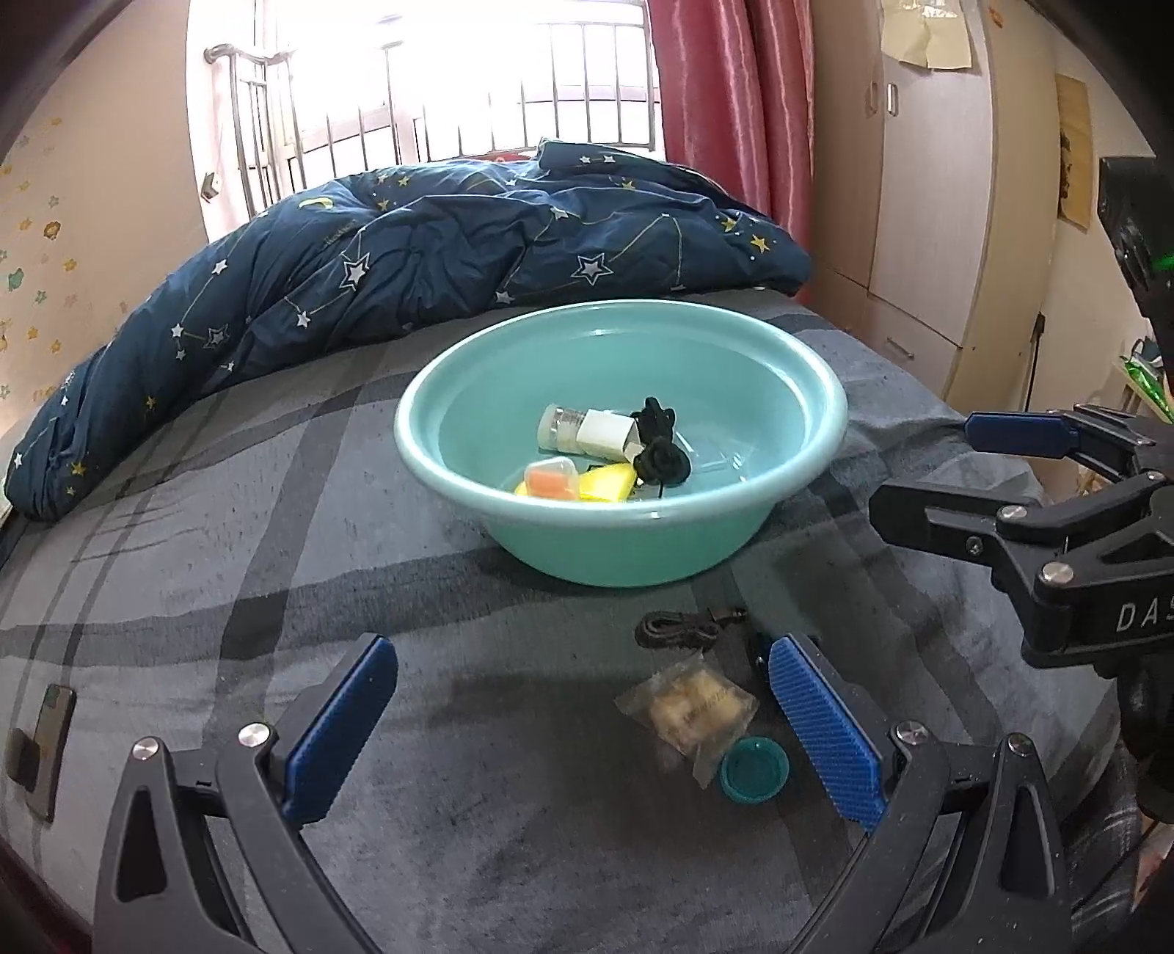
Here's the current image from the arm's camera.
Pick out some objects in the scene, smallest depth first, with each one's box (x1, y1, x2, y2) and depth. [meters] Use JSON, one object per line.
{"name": "teal plastic lid", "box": [719, 737, 790, 805], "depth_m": 0.164}
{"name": "clear plastic food bag", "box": [616, 652, 758, 787], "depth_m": 0.183}
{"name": "black cable", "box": [635, 608, 747, 651], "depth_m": 0.212}
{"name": "yellow object", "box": [580, 462, 636, 502], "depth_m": 0.305}
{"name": "light green plastic basin", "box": [395, 300, 847, 587], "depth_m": 0.308}
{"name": "black cable", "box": [630, 397, 691, 497], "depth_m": 0.310}
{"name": "clear plastic bottle", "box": [537, 404, 643, 462], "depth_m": 0.322}
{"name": "dark blue star blanket", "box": [6, 142, 810, 521], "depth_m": 0.503}

